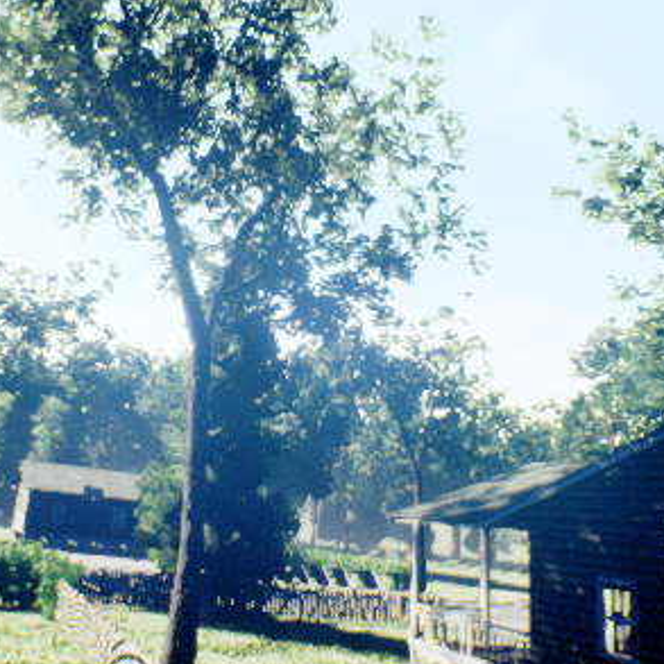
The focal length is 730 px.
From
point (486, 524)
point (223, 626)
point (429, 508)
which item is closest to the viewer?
point (486, 524)

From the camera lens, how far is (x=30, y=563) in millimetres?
26905

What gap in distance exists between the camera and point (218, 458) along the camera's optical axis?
101ft

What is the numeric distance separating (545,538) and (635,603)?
108 inches

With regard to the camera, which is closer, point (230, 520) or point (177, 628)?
point (177, 628)

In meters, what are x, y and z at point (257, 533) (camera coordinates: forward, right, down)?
(29.46, -3.24, 8.00)

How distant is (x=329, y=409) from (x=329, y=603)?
43666 mm

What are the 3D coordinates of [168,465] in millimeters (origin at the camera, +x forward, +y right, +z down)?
(31168, -7288, 5729)

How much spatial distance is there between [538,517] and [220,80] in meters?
14.1

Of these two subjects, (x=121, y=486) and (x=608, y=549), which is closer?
(x=608, y=549)

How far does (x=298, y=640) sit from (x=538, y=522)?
458 inches

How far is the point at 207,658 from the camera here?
21.3 metres

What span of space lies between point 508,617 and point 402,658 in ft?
67.5

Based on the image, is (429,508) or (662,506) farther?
(429,508)

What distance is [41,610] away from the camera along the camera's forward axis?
1022 inches

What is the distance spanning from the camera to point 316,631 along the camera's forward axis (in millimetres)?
29404

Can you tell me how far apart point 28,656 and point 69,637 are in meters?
3.19

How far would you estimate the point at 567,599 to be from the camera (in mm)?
17574

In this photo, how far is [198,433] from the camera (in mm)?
18049

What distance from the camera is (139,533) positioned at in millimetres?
30858

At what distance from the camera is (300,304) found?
19.4 metres

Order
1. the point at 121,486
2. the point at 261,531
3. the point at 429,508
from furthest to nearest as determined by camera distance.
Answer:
the point at 121,486 > the point at 261,531 > the point at 429,508

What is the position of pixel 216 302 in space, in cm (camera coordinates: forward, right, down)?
(1940, -326, -84)
